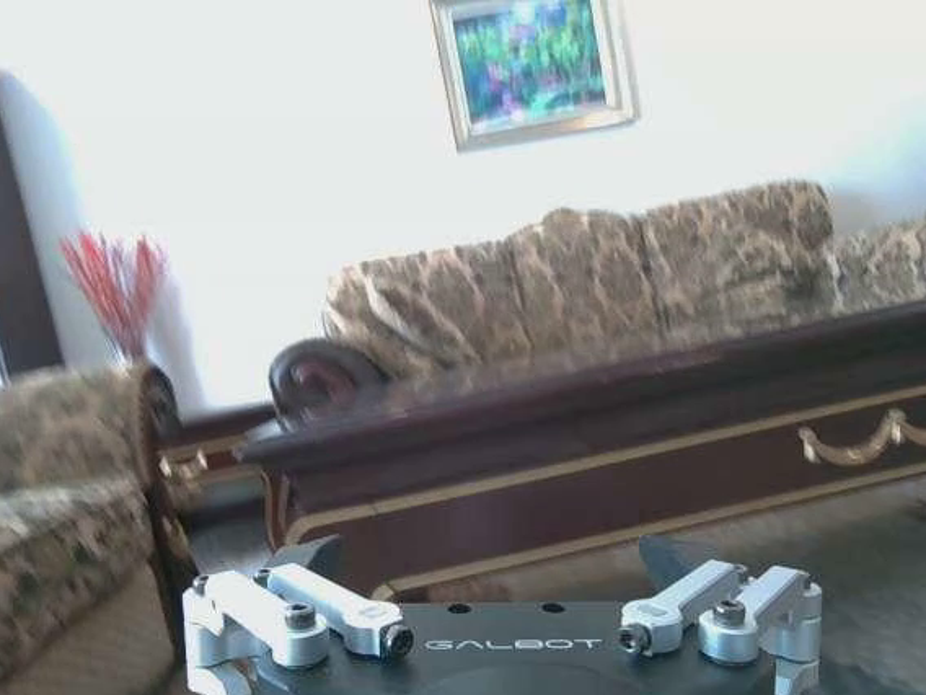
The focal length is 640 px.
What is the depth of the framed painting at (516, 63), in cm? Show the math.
Real span ≈ 77.8 cm
Edges: (444, 75), (624, 47)
Span in the image = √((624 - 444)² + (75 - 47)²) = 182 px
Depth = focal length × real span / span in the image = 640 × 77.8 / 182 = 273.6 cm
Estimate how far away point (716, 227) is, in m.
2.438
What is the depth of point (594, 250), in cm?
249.6
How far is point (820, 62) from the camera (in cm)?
278.3
